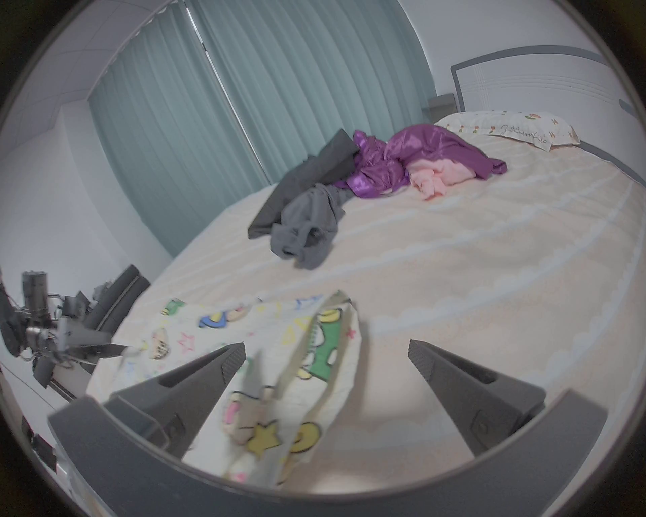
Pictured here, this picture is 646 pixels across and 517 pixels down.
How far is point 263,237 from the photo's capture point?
0.39 metres

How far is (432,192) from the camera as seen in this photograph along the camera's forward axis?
23.4 cm

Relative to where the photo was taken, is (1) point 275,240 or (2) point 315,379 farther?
(1) point 275,240

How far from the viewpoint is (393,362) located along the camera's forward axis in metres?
0.10

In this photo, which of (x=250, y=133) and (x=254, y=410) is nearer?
(x=254, y=410)

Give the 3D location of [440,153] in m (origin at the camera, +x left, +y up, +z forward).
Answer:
(-0.207, 0.184, 0.241)

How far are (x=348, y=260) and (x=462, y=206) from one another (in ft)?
0.59

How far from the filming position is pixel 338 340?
0.10m

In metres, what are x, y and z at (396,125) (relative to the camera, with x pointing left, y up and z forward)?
(-0.641, 1.145, 1.203)

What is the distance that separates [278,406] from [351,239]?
206 mm

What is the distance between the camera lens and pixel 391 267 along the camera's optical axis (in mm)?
171

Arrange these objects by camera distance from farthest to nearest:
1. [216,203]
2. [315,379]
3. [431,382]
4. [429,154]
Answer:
[216,203] > [429,154] > [315,379] > [431,382]

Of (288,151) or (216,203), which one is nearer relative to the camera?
(288,151)

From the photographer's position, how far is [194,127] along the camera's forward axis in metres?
1.06

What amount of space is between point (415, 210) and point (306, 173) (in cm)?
22.6

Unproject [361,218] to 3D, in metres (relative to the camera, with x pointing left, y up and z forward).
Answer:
(-0.064, 0.066, 0.276)

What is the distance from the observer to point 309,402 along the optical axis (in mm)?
74

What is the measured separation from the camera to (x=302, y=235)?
225 mm

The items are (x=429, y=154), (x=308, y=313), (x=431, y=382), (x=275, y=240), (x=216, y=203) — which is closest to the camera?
(x=431, y=382)

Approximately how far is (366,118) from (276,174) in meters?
0.89

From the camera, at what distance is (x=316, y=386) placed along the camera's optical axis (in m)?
0.08

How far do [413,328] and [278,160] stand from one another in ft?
5.08

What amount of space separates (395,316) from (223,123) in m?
1.75
